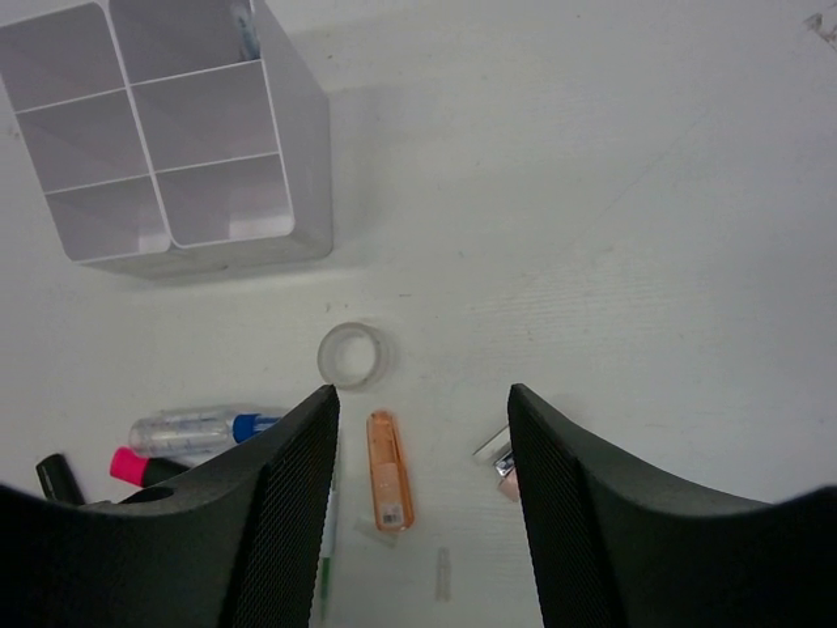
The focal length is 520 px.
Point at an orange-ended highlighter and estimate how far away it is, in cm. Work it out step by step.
Location: (387, 465)
Opposite edges: (382, 409), (396, 532)
Size in pixels = sqrt((396 - 382)**2 + (532 - 409)**2) = 124 px
Actual size ~ 8.6 cm
Distance = focal length * actual size / size in pixels = 520 * 8.6 / 124 = 36.1 cm
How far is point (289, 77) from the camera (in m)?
0.35
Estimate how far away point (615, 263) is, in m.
0.36
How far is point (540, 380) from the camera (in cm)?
36.3
